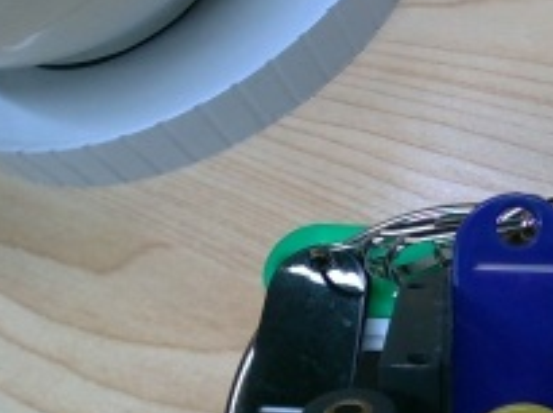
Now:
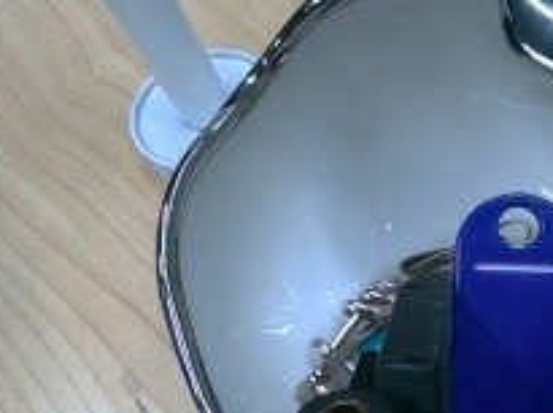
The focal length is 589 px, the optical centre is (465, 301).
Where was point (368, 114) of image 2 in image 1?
out of view
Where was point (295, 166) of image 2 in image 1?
out of view
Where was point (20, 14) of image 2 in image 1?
out of view
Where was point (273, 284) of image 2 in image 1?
out of view
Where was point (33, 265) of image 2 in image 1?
out of view
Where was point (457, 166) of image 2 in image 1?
out of view
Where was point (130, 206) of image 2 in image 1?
out of view
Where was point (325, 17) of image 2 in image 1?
out of view
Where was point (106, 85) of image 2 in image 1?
out of view
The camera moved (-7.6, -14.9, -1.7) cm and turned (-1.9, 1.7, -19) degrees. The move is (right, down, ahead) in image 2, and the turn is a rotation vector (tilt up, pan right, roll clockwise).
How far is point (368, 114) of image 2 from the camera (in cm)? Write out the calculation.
Match in image 1: out of view, so can't triangulate
Estimated depth ≈ 14.5 cm
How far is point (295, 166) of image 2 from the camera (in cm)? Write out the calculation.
Match in image 1: out of view, so can't triangulate
Estimated depth ≈ 14.2 cm
